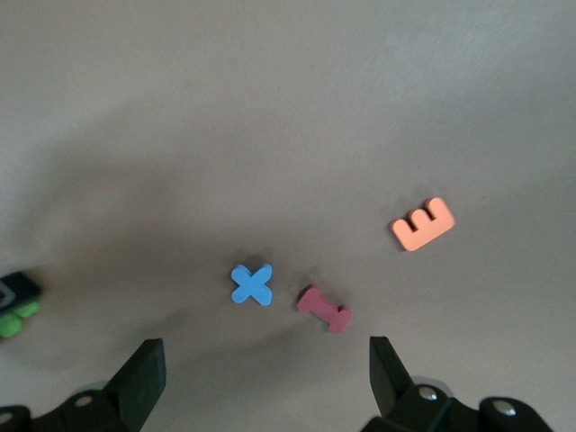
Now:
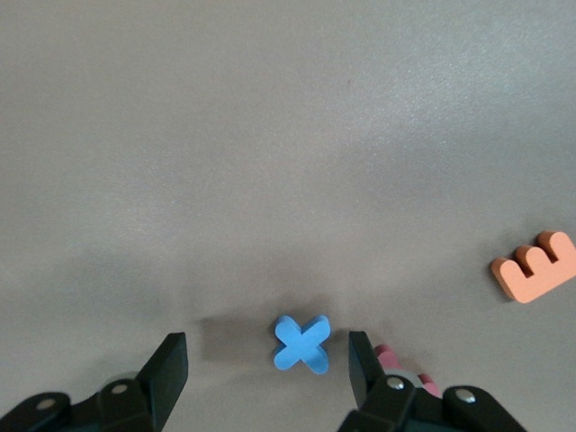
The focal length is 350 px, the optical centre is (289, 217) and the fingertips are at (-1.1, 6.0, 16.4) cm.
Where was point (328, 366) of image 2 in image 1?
[271, 299]
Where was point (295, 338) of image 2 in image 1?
[246, 280]
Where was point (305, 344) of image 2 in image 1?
[253, 284]
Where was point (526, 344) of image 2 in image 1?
[416, 281]
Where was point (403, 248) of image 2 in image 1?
[325, 213]
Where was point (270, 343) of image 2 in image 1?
[229, 284]
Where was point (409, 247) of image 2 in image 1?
[329, 212]
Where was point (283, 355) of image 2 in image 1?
[237, 293]
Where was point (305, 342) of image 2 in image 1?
[253, 282]
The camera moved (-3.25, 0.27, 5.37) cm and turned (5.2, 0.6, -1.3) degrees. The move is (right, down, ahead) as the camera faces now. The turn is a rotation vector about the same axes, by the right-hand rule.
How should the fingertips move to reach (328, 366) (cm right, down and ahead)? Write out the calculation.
Same point in image 1: (271, 299)
Lens distortion: small
Without the rotation = (271, 299) rotated by (-5.2, -0.6, 1.3) degrees = (265, 333)
Parallax in x = 265 − 328 = -63 px
Pixels from centre = 265 − 289 = -24 px
Depth = (focal length × move right − pixels from centre × move ahead) / parallax = (350 × (-3.25) − (-24) × 5.37) / (-63) = (-1137.5 − (-128.88)) / (-63) = -1008.62 / (-63) = 16.0 cm
Right of the camera = (x − centre x) × depth / focal length = (328 − 289) × 16.0 / 350 = 1.8 cm
Down from the camera = (y − centre y) × depth / focal length = (366 − 217) × 16.0 / 350 = 6.8 cm
Offset = (right, down, depth) − fingertips = (1.8, 6.8, 16.0) − (-1.1, 6.0, 16.4) = (2.9, 0.8, -0.4) cm
Between the fingers? maybe
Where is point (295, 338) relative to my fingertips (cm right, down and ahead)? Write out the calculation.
Same point in image 1: (246, 280)
Lens distortion: small
Without the rotation = (246, 280) rotated by (-5.2, -0.6, 1.3) degrees = (240, 312)
Parallax in x = 240 − 295 = -55 px
Pixels from centre = 240 − 289 = -49 px
Depth = (focal length × move right − pixels from centre × move ahead) / parallax = (350 × (-3.25) − (-49) × 5.37) / (-55) = (-1137.5 − (-263.13)) / (-55) = -874.37 / (-55) = 15.9 cm
Right of the camera = (x − centre x) × depth / focal length = (295 − 289) × 15.9 / 350 = 0.3 cm
Down from the camera = (y − centre y) × depth / focal length = (338 − 217) × 15.9 / 350 = 5.5 cm
Offset = (right, down, depth) − fingertips = (0.3, 5.5, 15.9) − (-1.1, 6.0, 16.4) = (1.4, -0.5, -0.5) cm
Between the fingers? yes
